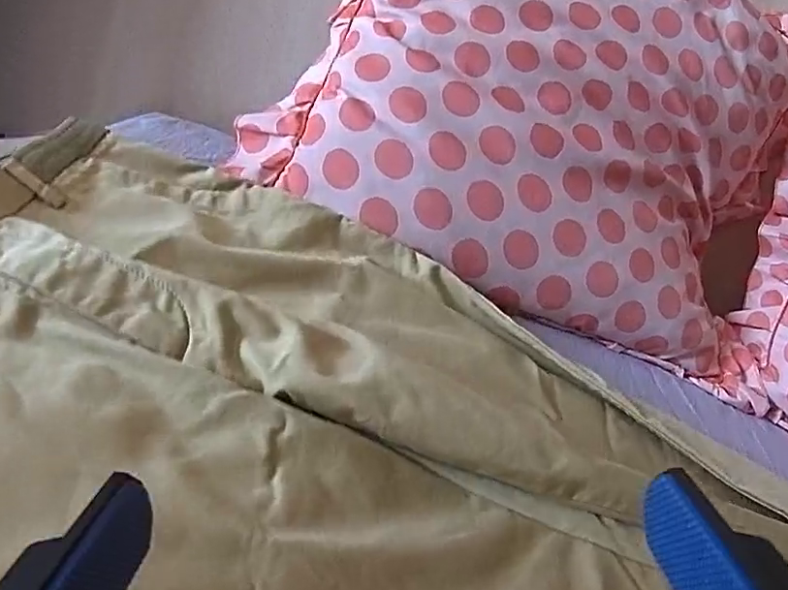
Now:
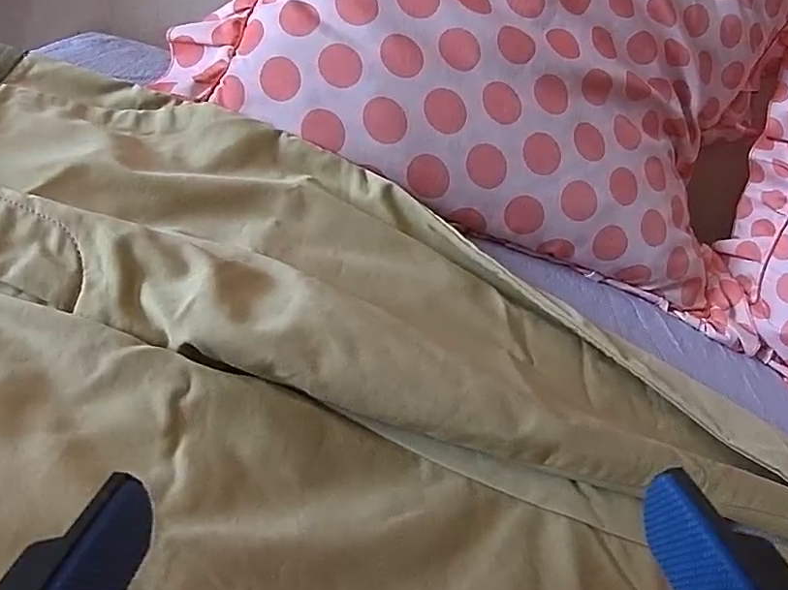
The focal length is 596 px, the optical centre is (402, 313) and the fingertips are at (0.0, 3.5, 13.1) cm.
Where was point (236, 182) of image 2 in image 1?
[305, 260]
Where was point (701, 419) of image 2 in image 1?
[711, 467]
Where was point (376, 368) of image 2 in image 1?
[436, 415]
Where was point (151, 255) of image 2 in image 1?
[248, 318]
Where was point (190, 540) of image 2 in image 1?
[290, 543]
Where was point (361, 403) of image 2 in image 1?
[423, 443]
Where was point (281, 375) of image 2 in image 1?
[359, 419]
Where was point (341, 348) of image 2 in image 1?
[408, 398]
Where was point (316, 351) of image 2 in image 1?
[388, 399]
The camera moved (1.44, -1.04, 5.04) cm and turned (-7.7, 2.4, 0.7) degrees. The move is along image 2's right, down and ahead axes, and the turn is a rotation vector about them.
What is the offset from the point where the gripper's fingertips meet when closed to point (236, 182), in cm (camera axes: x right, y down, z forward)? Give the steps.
Same point in image 1: (305, 260)
Lens distortion: too large to triangulate
Estimated depth ≈ 31.4 cm
Right of the camera ≈ -9.1 cm
Down from the camera ≈ -7.2 cm
From the fingertips = (right, down, depth) − fingertips = (-9.1, -7.2, 31.4) − (0.0, 3.5, 13.1) = (-9.1, -10.7, 18.3) cm
If I closed now, would that point be between the fingertips? no
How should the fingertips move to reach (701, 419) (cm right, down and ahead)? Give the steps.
Same point in image 1: (711, 467)
Lens distortion: too large to triangulate
Estimated depth ≈ 31.7 cm
Right of the camera ≈ 17.7 cm
Down from the camera ≈ 6.3 cm
From the fingertips = (right, down, depth) − fingertips = (17.7, 6.3, 31.7) − (0.0, 3.5, 13.1) = (17.7, 2.8, 18.6) cm
If I closed now, would that point be between the fingertips? no
